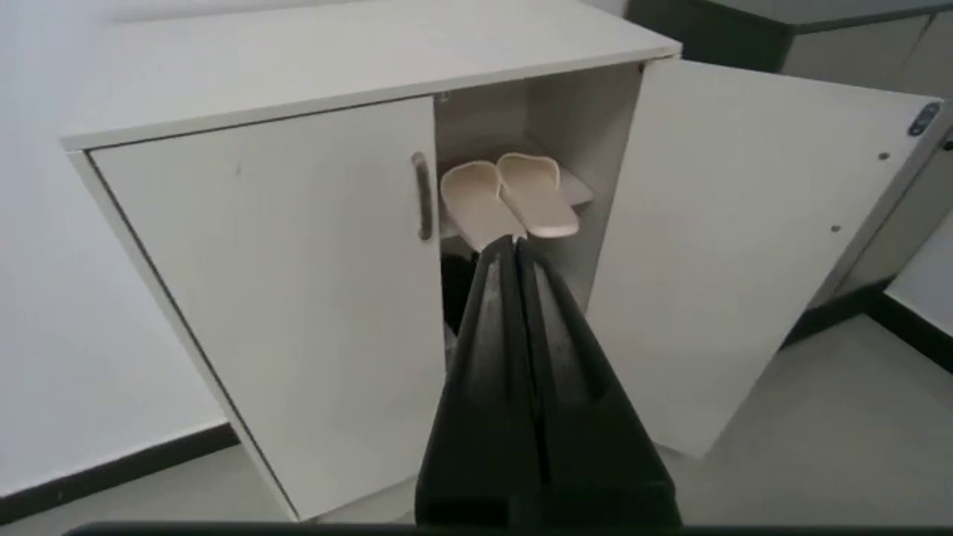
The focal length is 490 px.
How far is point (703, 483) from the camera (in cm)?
104.8
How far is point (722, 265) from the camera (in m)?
0.638
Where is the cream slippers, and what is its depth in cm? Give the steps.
Pixel: (518, 197)
Edge pixels: (446, 210), (560, 191)
Size in the image = √((560 - 446)² + (210 - 191)²) = 116 px
Physical size ≈ 16.3 cm
Depth = focal length · physical size / size in the image = 490 · 16.3 / 116 = 68.9 cm
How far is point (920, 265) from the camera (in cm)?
128.5
